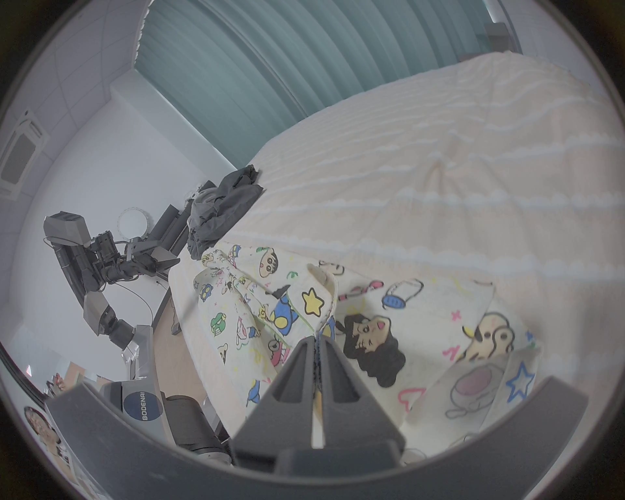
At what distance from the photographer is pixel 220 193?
0.64 metres

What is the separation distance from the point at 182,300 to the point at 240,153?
91.92 inches

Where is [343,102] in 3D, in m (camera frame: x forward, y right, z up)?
(0.824, 0.194, 0.903)

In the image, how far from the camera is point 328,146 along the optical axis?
0.46 meters

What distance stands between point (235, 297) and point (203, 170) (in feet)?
8.99

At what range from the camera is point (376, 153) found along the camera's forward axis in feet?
0.97

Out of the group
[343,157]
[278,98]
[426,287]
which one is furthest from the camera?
[278,98]

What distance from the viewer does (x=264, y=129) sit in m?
1.64

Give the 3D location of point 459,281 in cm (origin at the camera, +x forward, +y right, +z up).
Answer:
(11.9, 13.1, -2.8)

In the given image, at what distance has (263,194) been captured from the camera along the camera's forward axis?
532mm

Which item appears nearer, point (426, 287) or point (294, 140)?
point (426, 287)

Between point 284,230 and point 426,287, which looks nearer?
point 426,287

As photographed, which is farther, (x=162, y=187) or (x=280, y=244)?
(x=162, y=187)

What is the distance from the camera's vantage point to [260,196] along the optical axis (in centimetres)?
54.0

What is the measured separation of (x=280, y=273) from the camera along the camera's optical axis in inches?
10.07

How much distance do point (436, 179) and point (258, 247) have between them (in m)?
0.32

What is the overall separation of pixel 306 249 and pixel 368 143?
29.2 centimetres

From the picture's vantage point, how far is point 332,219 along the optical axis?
0.26m

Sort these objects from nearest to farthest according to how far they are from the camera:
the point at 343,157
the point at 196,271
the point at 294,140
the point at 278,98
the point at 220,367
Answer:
the point at 220,367 < the point at 343,157 < the point at 196,271 < the point at 294,140 < the point at 278,98

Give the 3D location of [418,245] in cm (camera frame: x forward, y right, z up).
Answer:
(15.8, 11.1, 0.4)

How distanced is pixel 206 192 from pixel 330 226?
2.884 feet

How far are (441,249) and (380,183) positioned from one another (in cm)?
14.5

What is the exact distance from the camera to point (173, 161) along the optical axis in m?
1.86
